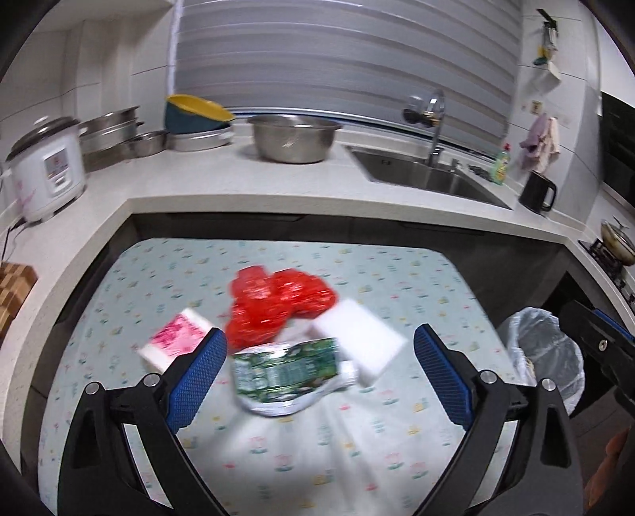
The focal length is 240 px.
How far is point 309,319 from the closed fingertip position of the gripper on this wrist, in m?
0.191

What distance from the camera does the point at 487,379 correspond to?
64 mm

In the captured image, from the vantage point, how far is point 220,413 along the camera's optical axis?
0.661 ft

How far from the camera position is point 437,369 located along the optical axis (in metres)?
0.086

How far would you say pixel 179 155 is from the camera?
2.125ft

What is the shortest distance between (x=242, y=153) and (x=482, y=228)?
72.1 cm

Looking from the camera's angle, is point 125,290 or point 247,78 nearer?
point 125,290

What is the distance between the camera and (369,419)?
0.214 metres

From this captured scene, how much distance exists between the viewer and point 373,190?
53.1 cm

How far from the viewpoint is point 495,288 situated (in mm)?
760

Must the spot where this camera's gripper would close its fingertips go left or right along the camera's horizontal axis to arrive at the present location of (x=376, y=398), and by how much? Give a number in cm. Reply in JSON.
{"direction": "right", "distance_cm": 6.5}

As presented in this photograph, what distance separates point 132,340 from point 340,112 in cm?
103.5

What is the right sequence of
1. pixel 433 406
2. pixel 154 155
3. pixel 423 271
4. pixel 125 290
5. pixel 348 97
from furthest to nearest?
pixel 348 97 → pixel 154 155 → pixel 423 271 → pixel 125 290 → pixel 433 406

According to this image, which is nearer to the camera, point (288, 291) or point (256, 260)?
point (288, 291)

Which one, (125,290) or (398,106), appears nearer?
(125,290)

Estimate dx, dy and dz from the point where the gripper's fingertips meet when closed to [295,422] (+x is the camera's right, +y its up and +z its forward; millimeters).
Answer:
(-23, -132, 76)

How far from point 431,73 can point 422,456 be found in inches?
49.79

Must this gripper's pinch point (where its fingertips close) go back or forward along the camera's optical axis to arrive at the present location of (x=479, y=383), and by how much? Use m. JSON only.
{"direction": "back", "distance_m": 0.066}

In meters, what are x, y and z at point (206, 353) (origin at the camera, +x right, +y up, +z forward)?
(-0.048, -0.041, 0.093)

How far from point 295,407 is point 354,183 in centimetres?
48.4

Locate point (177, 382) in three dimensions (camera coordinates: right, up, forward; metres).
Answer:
(-0.051, -0.044, 0.069)

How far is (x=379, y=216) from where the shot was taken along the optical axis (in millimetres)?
504

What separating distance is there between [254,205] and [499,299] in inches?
39.21

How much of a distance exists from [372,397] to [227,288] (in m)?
0.252

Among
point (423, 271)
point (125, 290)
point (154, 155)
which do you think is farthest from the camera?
point (154, 155)

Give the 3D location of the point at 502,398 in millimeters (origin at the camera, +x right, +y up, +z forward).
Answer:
(61, -46, 53)

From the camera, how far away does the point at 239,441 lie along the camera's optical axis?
0.595 ft
